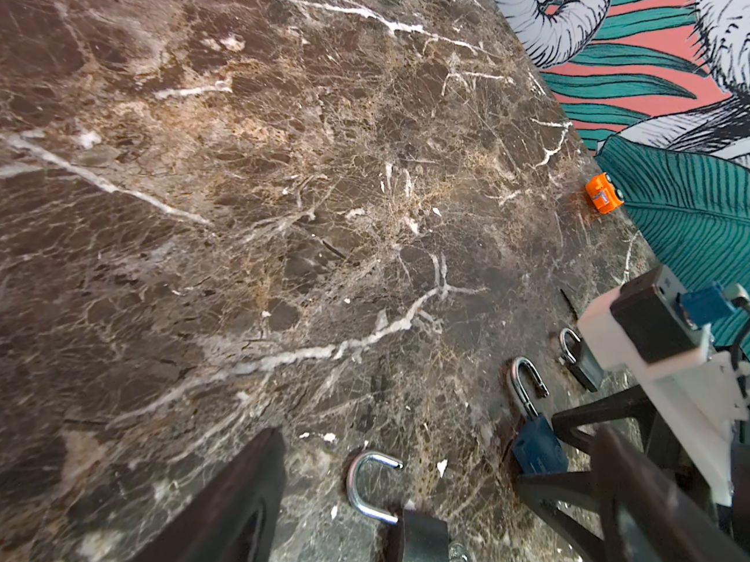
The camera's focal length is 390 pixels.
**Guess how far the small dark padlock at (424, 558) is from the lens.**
18.3 centimeters

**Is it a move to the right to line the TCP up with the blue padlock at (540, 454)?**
yes

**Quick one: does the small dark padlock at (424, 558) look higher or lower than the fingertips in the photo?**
lower

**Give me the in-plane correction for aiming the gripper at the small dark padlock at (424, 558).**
0.3 centimeters to the left; 12.5 centimeters down

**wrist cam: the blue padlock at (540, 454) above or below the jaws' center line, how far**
14.9 centimeters down

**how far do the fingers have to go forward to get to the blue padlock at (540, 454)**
10.0 centimeters

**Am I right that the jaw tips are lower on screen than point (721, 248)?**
yes

